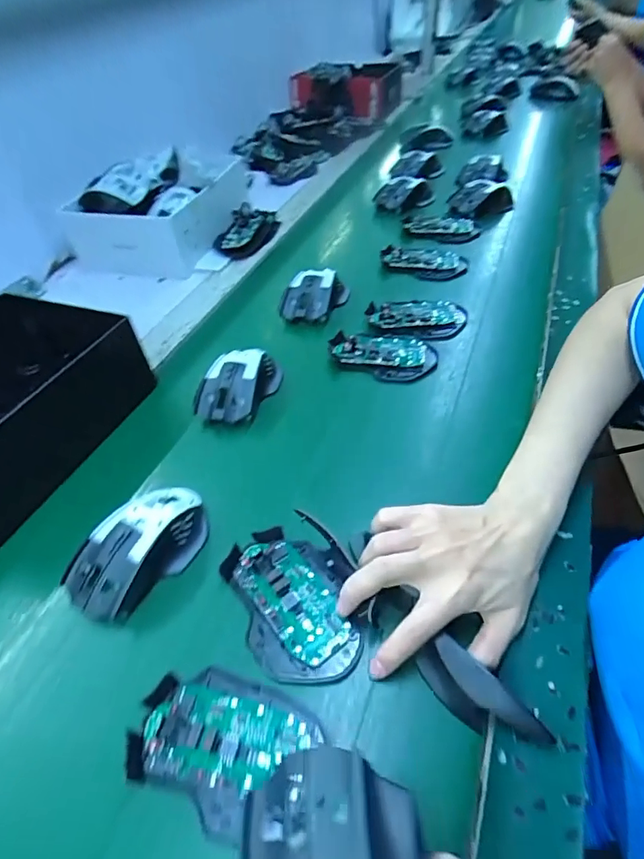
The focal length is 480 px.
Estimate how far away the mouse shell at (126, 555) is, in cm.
36.4
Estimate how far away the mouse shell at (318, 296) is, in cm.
58.9
